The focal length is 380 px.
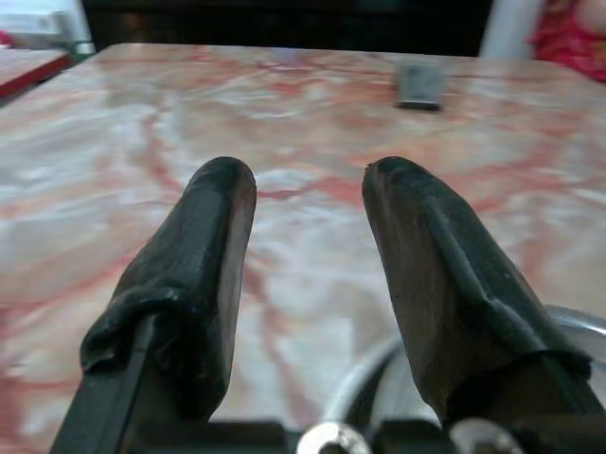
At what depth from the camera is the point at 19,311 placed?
223mm

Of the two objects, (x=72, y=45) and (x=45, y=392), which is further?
(x=72, y=45)

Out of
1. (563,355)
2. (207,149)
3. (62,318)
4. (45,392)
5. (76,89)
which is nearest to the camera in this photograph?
(563,355)

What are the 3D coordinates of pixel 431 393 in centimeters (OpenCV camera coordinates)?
(2.4, 3.1, 6.8)

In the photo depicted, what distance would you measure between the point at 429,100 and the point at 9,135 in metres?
0.496

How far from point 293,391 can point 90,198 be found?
0.784 ft

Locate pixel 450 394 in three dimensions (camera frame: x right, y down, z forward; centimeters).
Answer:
(2.6, 3.0, 6.5)

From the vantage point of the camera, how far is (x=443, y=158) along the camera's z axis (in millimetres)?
392

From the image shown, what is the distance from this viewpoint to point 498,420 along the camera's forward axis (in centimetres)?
6.6

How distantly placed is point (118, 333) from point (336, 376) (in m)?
0.155

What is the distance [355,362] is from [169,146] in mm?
299

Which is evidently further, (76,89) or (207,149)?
(76,89)

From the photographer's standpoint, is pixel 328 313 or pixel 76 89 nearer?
pixel 328 313

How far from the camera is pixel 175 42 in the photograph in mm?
1029

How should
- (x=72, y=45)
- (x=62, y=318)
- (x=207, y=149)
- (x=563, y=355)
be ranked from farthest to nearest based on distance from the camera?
(x=72, y=45) → (x=207, y=149) → (x=62, y=318) → (x=563, y=355)

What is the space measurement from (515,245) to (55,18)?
1356 mm

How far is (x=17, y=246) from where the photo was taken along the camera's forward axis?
268mm

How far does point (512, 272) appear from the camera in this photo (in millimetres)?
60

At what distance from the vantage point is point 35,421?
17.5 cm

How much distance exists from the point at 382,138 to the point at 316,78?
226 millimetres

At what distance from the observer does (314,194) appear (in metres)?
0.330

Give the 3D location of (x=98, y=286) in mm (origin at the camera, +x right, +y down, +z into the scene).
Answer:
(-131, 41, 241)

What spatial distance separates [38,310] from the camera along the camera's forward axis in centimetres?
22.4
